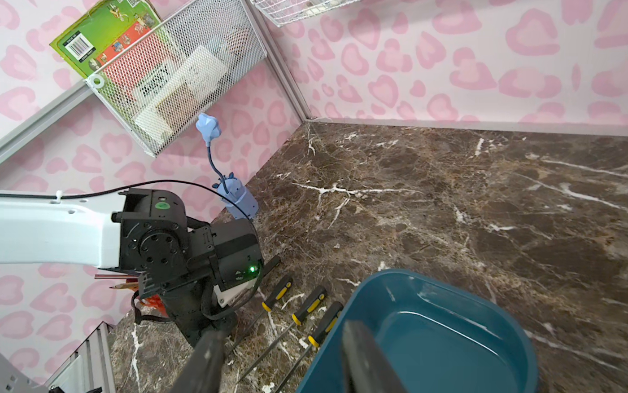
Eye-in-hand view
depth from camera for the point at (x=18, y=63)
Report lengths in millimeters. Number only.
473
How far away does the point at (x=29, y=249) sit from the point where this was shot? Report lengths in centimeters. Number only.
23.8
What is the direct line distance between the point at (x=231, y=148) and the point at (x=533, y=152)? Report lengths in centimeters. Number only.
62.8
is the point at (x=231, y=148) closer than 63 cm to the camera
No.
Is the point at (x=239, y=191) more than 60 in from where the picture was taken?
No.
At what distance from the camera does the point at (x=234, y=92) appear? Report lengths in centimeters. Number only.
76.5
